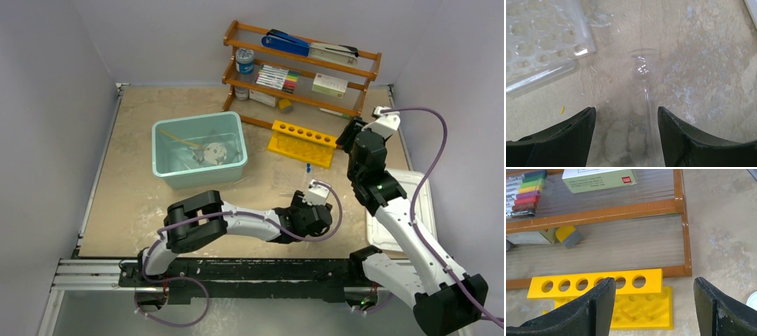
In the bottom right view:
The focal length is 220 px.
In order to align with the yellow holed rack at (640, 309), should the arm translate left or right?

Hmm, left.

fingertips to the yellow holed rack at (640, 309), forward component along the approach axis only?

About 9.5 centimeters along the axis.

